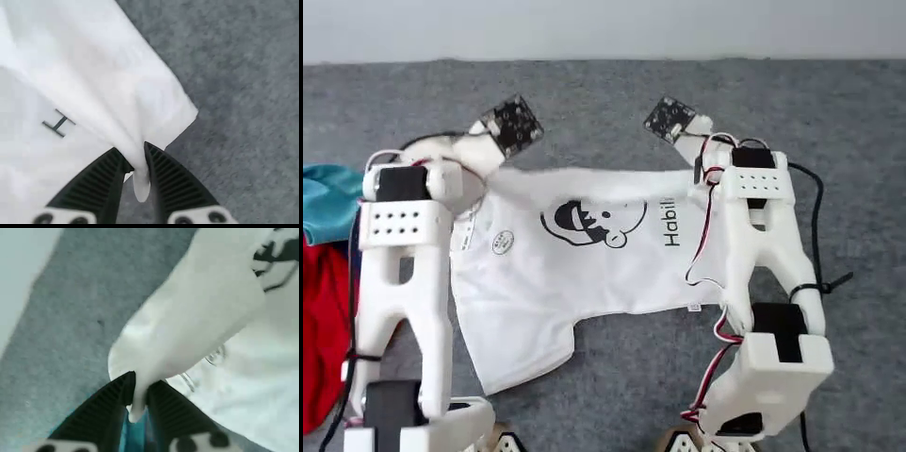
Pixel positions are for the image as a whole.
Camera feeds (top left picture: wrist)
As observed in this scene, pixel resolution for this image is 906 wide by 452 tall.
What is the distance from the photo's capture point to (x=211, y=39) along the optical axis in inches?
7.59

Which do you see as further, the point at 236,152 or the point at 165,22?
the point at 236,152

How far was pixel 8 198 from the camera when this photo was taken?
0.15 meters

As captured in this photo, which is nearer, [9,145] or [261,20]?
[9,145]

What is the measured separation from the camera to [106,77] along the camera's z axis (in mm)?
159

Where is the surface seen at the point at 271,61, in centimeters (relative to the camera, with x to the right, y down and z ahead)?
(12.2, -5.3, 22.0)

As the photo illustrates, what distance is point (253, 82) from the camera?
0.710ft

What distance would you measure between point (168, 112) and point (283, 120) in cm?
14.8

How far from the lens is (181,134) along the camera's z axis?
0.650 feet

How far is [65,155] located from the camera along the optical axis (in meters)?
0.16

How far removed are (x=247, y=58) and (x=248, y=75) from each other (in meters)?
0.02

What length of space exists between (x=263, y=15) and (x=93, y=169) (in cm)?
21.3

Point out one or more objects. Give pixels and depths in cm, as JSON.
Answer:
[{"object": "shirt", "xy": [93, 70], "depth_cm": 15.5}]

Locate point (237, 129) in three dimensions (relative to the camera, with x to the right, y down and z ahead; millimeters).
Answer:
(87, 18, 220)

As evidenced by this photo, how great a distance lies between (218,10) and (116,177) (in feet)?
0.56

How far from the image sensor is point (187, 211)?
7.6 cm

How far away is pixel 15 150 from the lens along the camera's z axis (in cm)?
14.9

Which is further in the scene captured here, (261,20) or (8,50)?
(261,20)
